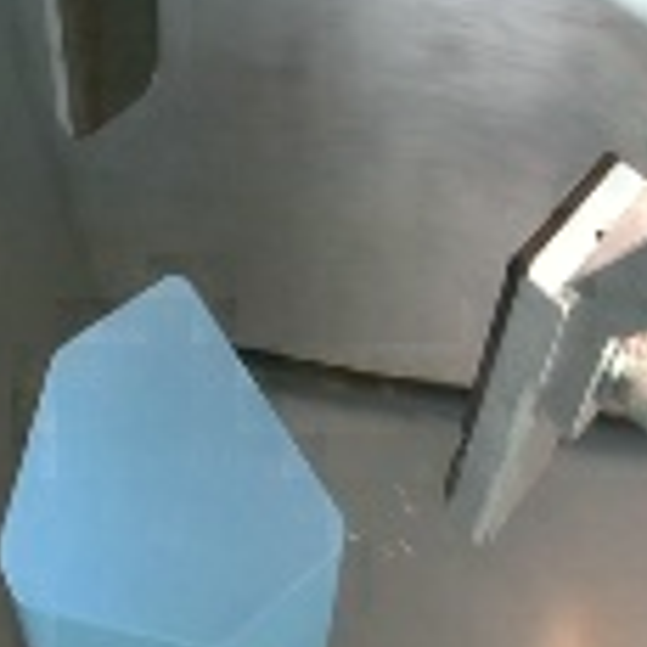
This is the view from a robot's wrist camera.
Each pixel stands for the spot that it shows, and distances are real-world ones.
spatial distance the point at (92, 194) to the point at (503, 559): 7.8 inches
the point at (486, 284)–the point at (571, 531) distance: 3.1 inches
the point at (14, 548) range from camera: 6.4 inches
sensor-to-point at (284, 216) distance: 14.4 inches
